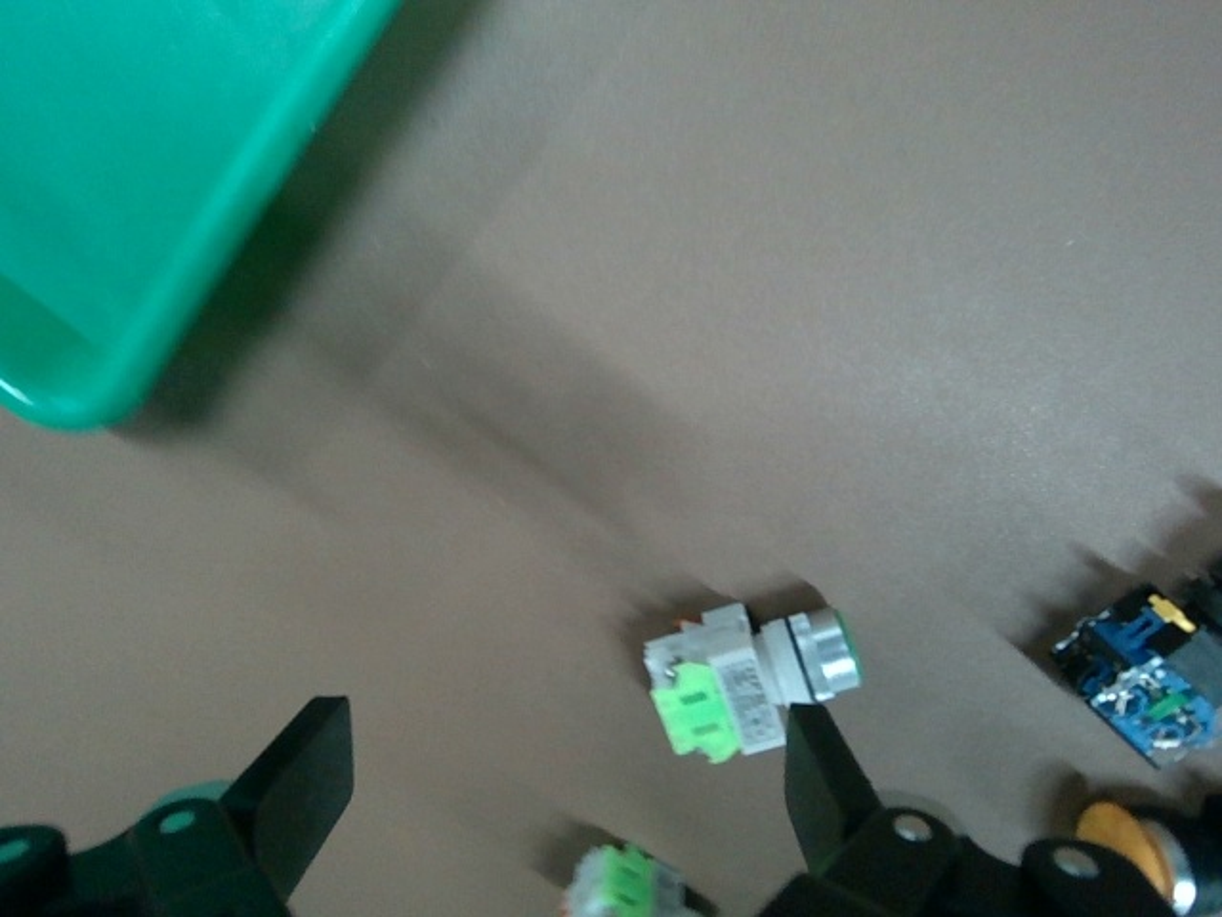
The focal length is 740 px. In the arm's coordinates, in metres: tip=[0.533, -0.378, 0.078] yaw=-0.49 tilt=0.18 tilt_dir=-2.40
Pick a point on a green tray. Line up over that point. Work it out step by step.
Green tray: pixel (159, 119)
Where the gripper would land: (601, 587)
Gap right in the image ~ -0.122 m
Gap up in the image ~ 0.147 m
Image right, in the arm's axes = (cos(yaw), sin(yaw)) = (cos(-0.49), sin(-0.49)) = (0.882, -0.471)
Image up, in the arm's axes = (-sin(yaw), cos(yaw)) = (0.471, 0.882)
Move = gap right * image right + gap up * image up = -0.122 * (0.882, -0.471) + 0.147 * (0.471, 0.882) = (-0.038, 0.187) m
Target = tip + move = (0.533, -0.378) + (-0.038, 0.187) = (0.495, -0.191) m
Length of the move = sqrt((-0.038)**2 + 0.187**2) = 0.191 m
Lined up before moving (within 0.02 m)? 0.191 >= 0.02, so no
